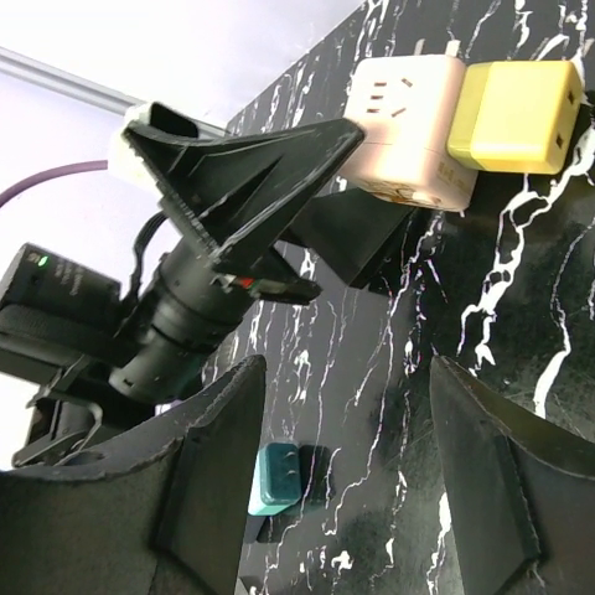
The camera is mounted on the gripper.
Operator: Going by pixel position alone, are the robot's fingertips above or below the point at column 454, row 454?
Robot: Above
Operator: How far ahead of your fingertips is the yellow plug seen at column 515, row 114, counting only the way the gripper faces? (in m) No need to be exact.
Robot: 0.10 metres
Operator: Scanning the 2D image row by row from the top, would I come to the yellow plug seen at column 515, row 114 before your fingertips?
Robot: Yes
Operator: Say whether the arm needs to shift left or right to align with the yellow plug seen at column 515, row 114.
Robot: Right
